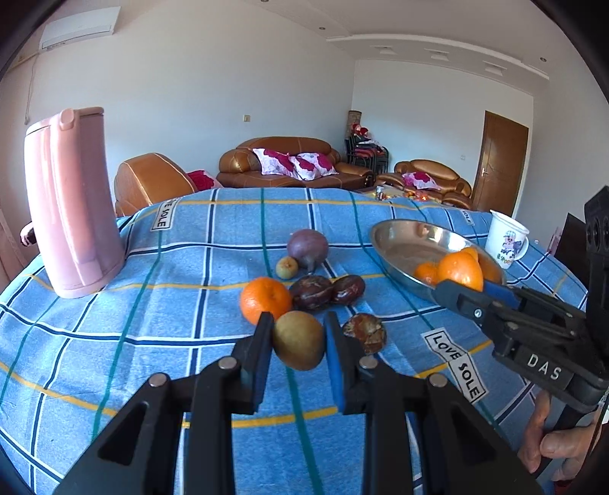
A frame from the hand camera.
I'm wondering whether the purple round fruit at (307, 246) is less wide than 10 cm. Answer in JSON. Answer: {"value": true}
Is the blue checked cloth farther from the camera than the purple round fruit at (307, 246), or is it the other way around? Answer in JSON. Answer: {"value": "purple round fruit"}
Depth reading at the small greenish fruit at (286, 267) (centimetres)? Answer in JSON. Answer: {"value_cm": 27.0}
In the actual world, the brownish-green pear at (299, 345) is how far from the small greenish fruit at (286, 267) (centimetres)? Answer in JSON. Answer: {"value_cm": 17.2}
